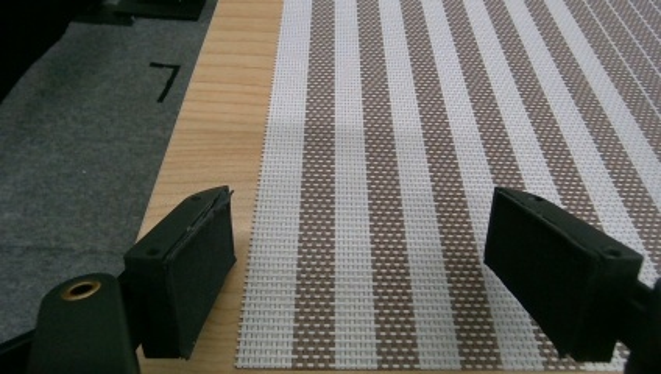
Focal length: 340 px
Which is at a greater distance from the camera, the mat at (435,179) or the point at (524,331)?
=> The mat at (435,179)
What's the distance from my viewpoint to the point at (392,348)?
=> ~9.4 centimeters
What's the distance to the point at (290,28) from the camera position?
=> ~16.5 centimeters
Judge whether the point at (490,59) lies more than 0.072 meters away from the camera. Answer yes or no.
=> Yes
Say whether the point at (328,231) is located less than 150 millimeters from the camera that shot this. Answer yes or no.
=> Yes
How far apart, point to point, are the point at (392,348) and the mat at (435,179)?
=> ~5.9 centimeters
